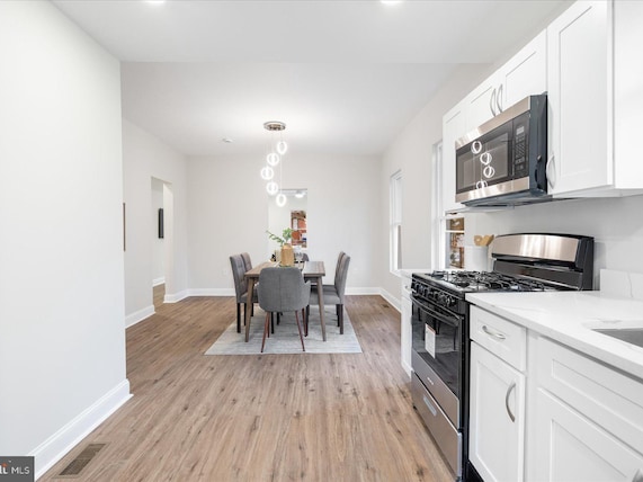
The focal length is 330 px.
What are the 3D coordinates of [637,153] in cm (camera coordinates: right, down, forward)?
(114, -31, 119)

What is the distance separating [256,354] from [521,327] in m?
2.61

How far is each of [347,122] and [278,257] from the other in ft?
6.82

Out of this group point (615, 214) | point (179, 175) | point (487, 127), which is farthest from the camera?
point (179, 175)

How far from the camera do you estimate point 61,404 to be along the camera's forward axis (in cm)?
178

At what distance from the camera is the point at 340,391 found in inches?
98.2

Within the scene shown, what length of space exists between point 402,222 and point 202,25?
3.62 m

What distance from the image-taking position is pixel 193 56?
7.71ft

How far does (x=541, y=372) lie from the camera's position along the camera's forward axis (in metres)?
1.10

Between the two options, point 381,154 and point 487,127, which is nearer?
point 487,127

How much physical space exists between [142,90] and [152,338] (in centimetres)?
274

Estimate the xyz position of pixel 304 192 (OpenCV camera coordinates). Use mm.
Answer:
(-340, -980, 6499)

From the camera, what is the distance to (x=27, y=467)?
5.08 ft

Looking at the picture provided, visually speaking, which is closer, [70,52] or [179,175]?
[70,52]

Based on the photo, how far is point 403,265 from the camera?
14.9 feet

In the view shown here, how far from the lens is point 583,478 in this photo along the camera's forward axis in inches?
36.7

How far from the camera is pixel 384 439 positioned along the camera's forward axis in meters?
1.91

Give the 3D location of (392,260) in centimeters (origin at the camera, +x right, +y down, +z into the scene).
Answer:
(126, 35, 578)

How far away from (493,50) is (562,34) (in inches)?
42.4

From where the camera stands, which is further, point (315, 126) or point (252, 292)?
point (315, 126)

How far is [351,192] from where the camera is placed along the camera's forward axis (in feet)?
21.0

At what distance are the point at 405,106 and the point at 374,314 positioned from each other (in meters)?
2.87

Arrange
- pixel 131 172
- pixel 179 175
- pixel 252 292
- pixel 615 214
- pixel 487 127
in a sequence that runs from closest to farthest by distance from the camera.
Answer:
pixel 615 214 → pixel 487 127 → pixel 252 292 → pixel 131 172 → pixel 179 175
